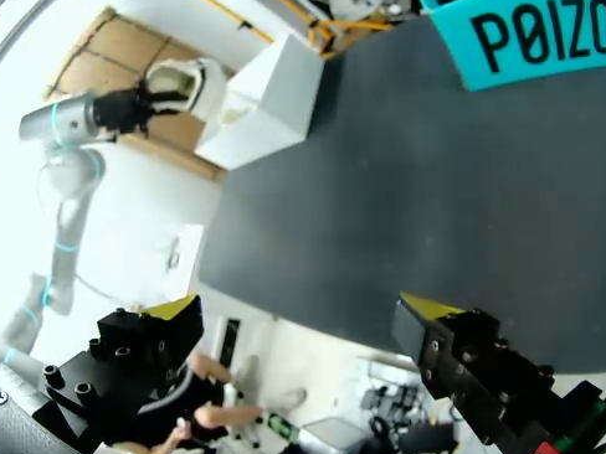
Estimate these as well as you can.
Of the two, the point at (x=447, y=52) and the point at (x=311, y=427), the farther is the point at (x=311, y=427).
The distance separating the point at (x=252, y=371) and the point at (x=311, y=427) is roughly 845mm.
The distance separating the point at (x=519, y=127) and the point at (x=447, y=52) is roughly 217mm.
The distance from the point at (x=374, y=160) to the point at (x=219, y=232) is 536mm.
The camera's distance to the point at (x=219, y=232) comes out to 781mm.
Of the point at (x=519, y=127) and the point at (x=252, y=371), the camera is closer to the point at (x=519, y=127).
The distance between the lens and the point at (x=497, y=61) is 229mm.
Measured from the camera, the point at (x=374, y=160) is 420mm away.
